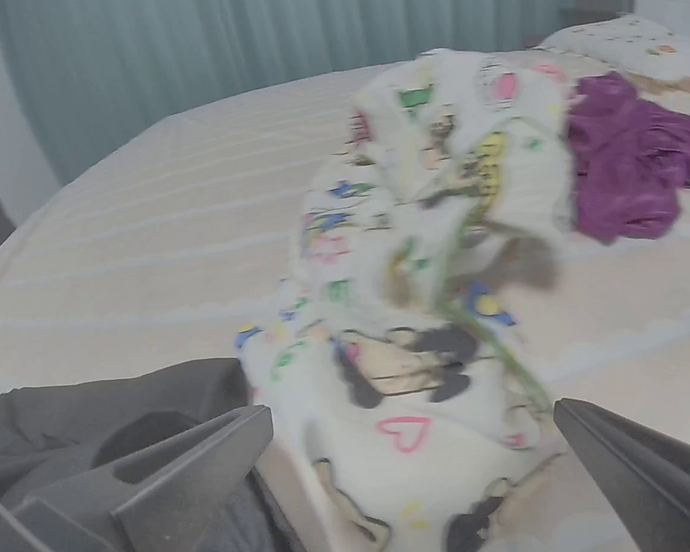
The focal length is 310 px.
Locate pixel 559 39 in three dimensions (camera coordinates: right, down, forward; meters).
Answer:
(0.689, -0.801, 0.705)

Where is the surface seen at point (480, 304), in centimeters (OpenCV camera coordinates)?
(6.0, 1.4, 13.1)

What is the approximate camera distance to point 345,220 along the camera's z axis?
0.177 meters

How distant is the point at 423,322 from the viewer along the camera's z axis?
10.8cm

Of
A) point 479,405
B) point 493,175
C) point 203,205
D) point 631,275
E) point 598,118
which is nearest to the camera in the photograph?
point 479,405

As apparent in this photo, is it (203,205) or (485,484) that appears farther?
(203,205)

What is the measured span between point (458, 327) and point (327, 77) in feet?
3.497

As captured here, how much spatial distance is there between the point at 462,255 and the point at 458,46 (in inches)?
59.18

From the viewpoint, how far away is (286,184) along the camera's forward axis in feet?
1.112

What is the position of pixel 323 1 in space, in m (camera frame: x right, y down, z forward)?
(-0.145, -1.159, 1.049)

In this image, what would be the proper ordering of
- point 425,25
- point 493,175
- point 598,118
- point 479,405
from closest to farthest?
point 479,405, point 493,175, point 598,118, point 425,25

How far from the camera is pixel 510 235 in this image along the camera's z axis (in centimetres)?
13.0

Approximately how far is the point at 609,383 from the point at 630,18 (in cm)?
136.2

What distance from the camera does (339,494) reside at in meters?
0.101

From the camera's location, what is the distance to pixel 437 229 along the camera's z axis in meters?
0.098

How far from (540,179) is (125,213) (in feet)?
1.695

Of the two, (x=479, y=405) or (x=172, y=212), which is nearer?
(x=479, y=405)

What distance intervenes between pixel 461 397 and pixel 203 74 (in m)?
1.777

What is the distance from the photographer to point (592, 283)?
0.496 ft

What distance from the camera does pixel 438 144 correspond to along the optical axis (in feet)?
0.603

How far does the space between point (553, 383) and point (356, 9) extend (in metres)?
1.518

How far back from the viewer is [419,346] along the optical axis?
10.6cm

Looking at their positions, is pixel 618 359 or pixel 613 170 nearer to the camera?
pixel 618 359
